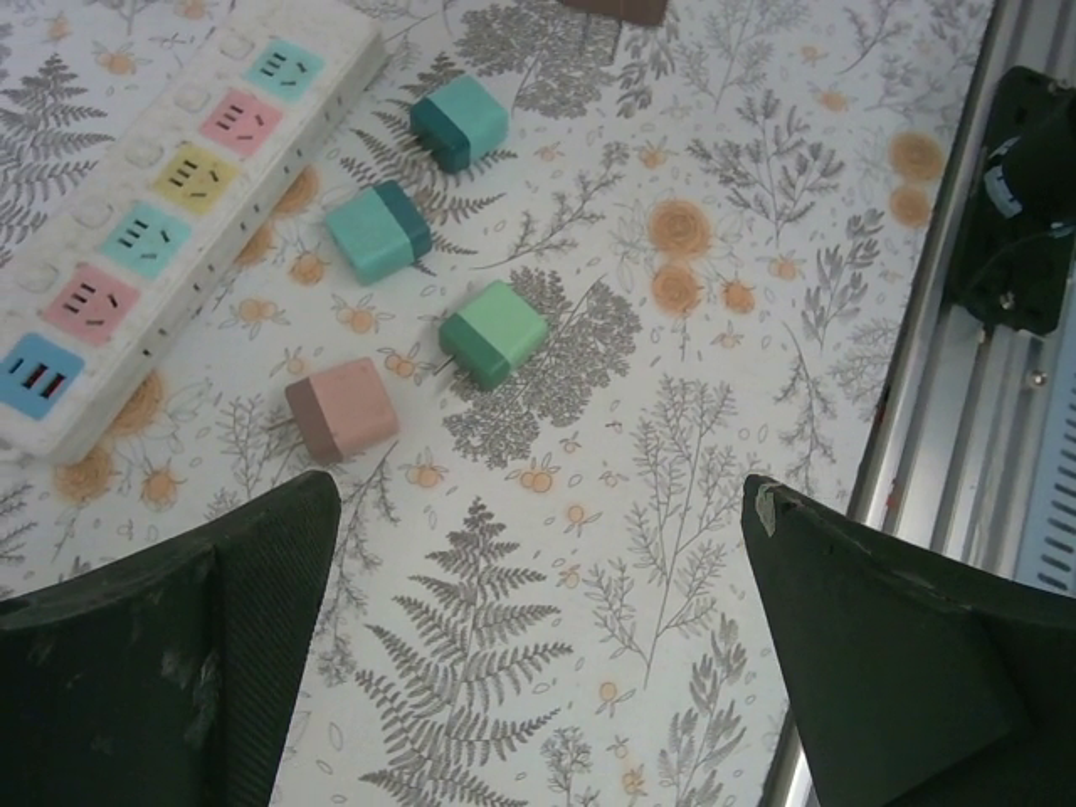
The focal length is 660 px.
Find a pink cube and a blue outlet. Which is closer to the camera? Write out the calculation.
Pink cube: pixel (342, 407), depth ≈ 32.4 cm
Blue outlet: pixel (286, 68), depth ≈ 37.1 cm
Comparison: 32.4 < 37.1
Closer: pink cube
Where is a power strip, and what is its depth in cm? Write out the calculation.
Location: (121, 268)
Edges: (100, 162), (230, 263)
Span in the image = √((230 − 100)² + (263 − 162)²) = 165 px
Physical span ≈ 8.2 cm
Distance = focal length × physical span ÷ span in the image = 660 × 8.2 ÷ 165 = 32.8 cm
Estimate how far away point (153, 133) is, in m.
0.351
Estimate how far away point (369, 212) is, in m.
0.355
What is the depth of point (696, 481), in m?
0.361
